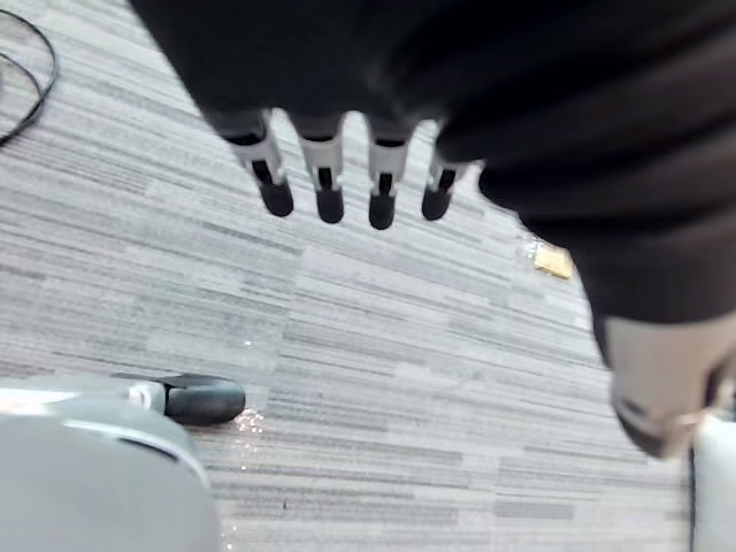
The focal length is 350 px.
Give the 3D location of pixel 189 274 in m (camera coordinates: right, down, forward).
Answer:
(-0.294, -0.022, 0.549)

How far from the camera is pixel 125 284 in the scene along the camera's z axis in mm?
516

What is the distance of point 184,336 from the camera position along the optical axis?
533 mm

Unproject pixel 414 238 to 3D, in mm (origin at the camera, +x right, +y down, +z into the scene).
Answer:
(80, -102, 710)

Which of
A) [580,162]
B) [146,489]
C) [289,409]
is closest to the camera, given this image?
[580,162]

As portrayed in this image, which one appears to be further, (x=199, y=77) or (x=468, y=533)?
(x=468, y=533)

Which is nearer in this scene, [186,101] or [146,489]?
[146,489]

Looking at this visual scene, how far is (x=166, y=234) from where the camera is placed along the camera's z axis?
546mm

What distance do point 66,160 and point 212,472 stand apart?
0.513m

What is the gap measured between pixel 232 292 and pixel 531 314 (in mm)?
634

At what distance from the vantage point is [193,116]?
0.589 metres

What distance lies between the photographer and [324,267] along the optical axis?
24.87 inches

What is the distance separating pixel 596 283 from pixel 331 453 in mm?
555

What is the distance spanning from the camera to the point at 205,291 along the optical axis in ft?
1.816

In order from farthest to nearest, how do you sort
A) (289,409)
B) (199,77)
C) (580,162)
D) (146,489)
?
(289,409) > (146,489) > (580,162) > (199,77)

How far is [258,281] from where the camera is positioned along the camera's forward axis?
1.920 feet

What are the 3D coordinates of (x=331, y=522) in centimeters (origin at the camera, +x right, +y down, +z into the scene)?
(-7.1, 38.1, 56.5)

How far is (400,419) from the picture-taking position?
637mm

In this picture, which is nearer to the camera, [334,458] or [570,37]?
[570,37]

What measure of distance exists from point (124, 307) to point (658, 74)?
2.024 feet

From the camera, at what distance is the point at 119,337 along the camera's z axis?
50.3 cm

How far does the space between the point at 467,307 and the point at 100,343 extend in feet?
2.074

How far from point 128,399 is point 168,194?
1.175 feet
